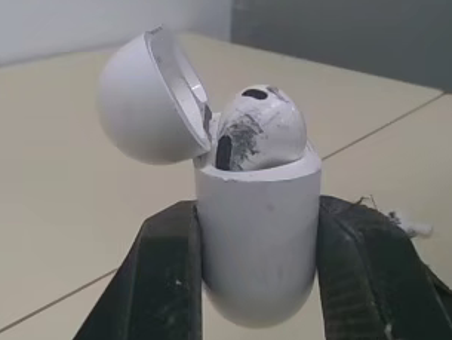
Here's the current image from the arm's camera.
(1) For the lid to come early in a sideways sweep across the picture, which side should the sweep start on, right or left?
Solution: Left
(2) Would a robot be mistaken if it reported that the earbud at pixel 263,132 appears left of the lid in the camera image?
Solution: Yes
